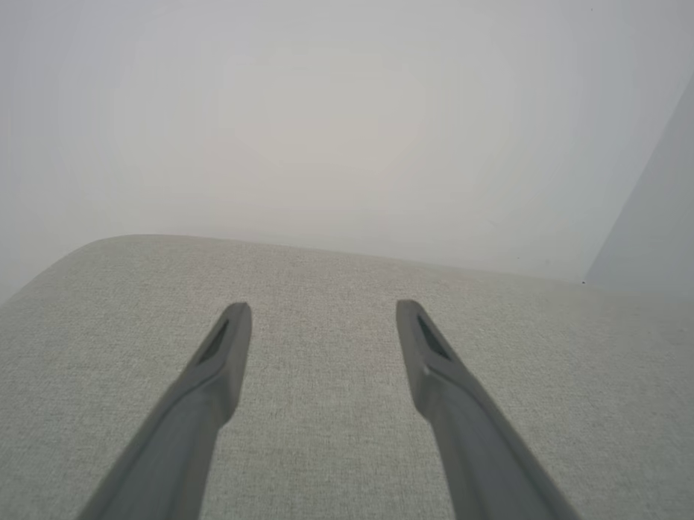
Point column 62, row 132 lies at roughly 576 mm from the camera.
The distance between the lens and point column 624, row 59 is 581 mm.
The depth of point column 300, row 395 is 261 mm.
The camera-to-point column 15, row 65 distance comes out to 520 mm.
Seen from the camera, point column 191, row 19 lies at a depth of 510 mm.
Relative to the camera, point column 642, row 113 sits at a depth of 624 mm.
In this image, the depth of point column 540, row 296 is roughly 450 mm.
